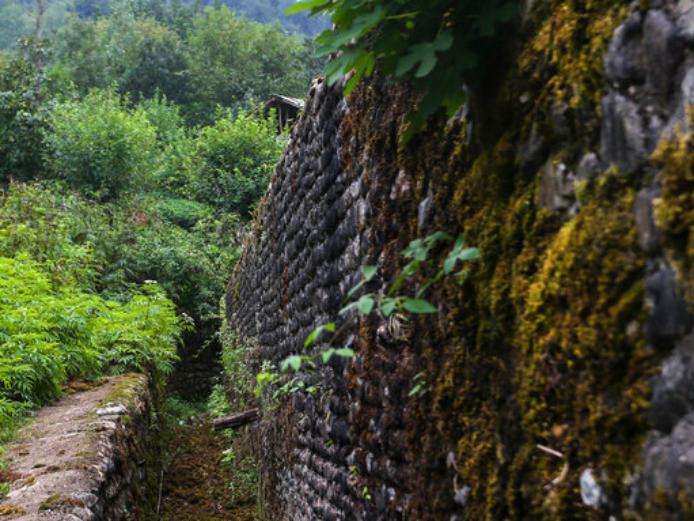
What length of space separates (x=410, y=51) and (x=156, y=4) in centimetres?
4245

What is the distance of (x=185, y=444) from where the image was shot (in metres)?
9.03

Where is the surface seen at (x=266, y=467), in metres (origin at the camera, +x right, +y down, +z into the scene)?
(-0.69, 1.77, 5.81)

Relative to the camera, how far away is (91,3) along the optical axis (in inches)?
2194

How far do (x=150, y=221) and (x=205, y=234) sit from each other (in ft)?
4.21

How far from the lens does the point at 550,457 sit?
159 cm

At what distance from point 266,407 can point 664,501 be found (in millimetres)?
4804

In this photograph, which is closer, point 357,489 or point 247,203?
point 357,489

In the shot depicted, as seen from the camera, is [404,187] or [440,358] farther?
[404,187]

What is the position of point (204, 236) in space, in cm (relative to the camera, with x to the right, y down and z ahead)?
(-297, -49, 1431)

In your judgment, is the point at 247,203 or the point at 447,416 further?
the point at 247,203

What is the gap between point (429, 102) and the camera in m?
1.96

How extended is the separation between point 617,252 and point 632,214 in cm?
8

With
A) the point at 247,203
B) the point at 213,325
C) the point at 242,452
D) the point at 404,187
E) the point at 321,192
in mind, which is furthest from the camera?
the point at 247,203

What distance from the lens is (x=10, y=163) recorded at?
14183 mm

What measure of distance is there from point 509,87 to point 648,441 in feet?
3.11

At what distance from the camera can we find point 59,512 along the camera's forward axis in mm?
3324

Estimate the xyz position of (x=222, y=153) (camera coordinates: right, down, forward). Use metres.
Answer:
(-3.06, -2.56, 16.97)

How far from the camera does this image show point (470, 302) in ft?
6.70

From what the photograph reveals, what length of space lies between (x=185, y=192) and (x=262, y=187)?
216 centimetres

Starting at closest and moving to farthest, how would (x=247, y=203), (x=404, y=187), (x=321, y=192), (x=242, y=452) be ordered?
(x=404, y=187) < (x=321, y=192) < (x=242, y=452) < (x=247, y=203)

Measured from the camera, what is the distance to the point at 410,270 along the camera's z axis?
2.30 metres

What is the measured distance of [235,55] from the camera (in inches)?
1227
